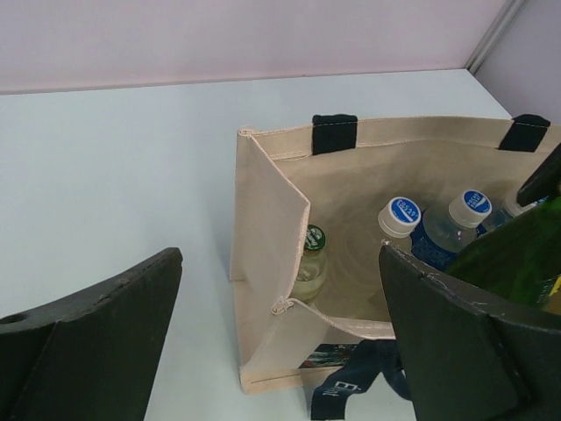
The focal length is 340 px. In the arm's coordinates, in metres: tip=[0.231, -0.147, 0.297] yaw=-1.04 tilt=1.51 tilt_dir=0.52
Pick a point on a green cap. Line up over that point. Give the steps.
Green cap: pixel (314, 243)
Spot straight below the gripper: (241, 377)
Error right in the picture ≈ 0.048 m
Error up in the picture ≈ 0.081 m
Picture right, in the arm's axes = (cos(yaw), sin(yaw)) = (cos(-1.04), sin(-1.04)) = (0.506, -0.862)
Picture up, in the arm's axes = (-sin(yaw), cos(yaw)) = (0.862, 0.506)
Move = error right × picture right + error up × picture up = 0.048 × (0.506, -0.862) + 0.081 × (0.862, 0.506) = (0.094, 0.000) m
Target = tip + move = (0.231, -0.147) + (0.094, 0.000) = (0.325, -0.147) m
Length of the move = √(0.094² + 0.000²) = 0.094 m
Lined up before the move (within 0.02 m)? 0.094 ≥ 0.02, so no
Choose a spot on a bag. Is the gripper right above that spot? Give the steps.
Bag: pixel (324, 173)
Spot straight below the gripper: (241, 377)
Error right in the picture ≈ 0.052 m
Error up in the picture ≈ 0.127 m
Picture right, in the arm's axes = (cos(yaw), sin(yaw)) = (cos(-1.04), sin(-1.04)) = (0.506, -0.862)
Picture up, in the arm's axes = (-sin(yaw), cos(yaw)) = (0.862, 0.506)
Move = error right × picture right + error up × picture up = 0.052 × (0.506, -0.862) + 0.127 × (0.862, 0.506) = (0.136, 0.019) m
Target = tip + move = (0.231, -0.147) + (0.136, 0.019) = (0.367, -0.128) m
Length of the move = √(0.136² + 0.019²) = 0.137 m
Lined up (within 0.02 m)? 0.137 ≥ 0.02, so no
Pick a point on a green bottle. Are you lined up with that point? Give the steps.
Green bottle: pixel (513, 262)
Spot straight below the gripper: (241, 377)
Error right in the picture ≈ 0.160 m
Error up in the picture ≈ 0.029 m
Picture right, in the arm's axes = (cos(yaw), sin(yaw)) = (cos(-1.04), sin(-1.04)) = (0.506, -0.862)
Picture up, in the arm's axes = (-sin(yaw), cos(yaw)) = (0.862, 0.506)
Move = error right × picture right + error up × picture up = 0.160 × (0.506, -0.862) + 0.029 × (0.862, 0.506) = (0.106, -0.123) m
Target = tip + move = (0.231, -0.147) + (0.106, -0.123) = (0.337, -0.270) m
Length of the move = √(0.106² + (-0.123)²) = 0.162 m
Lined up (within 0.02 m)? 0.162 ≥ 0.02, so no
